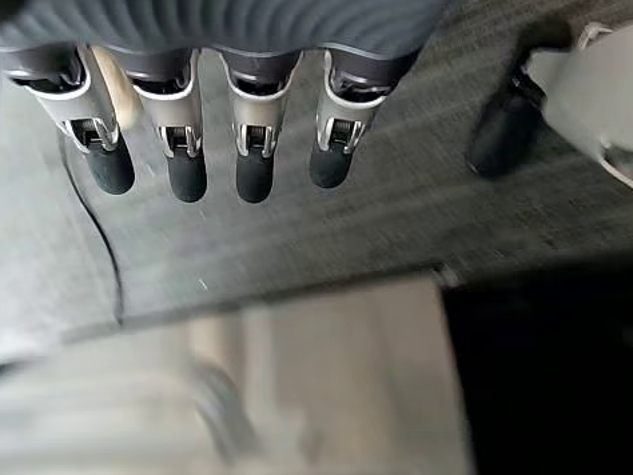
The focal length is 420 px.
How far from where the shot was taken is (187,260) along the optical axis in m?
0.743

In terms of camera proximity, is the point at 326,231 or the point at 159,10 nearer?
the point at 159,10

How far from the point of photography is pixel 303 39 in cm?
6.9

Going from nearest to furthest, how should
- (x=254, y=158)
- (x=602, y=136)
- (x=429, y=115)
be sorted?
1. (x=254, y=158)
2. (x=602, y=136)
3. (x=429, y=115)

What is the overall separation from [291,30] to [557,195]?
2.149 feet

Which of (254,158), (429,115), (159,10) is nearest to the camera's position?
(159,10)

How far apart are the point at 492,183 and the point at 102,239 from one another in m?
0.670

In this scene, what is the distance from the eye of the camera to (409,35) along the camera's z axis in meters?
0.073

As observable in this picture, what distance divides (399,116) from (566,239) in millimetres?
296

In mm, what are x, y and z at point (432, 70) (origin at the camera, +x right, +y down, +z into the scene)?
(151, -223, 582)

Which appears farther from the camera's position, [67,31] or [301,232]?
[301,232]

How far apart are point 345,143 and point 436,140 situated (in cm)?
51.0

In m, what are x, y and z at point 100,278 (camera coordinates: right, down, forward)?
(-0.426, 0.081, 0.790)

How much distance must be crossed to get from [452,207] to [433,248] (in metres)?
0.072

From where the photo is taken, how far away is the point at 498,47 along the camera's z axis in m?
0.568

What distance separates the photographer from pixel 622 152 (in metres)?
0.300

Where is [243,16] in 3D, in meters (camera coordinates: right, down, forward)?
(-0.011, -0.033, 0.061)

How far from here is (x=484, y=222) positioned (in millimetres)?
656

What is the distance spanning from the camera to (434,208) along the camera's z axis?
65.4cm

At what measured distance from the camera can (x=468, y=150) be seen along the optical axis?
61.6 centimetres

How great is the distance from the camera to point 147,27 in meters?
0.059

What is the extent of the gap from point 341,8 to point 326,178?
105mm

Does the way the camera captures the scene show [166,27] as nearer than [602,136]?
Yes
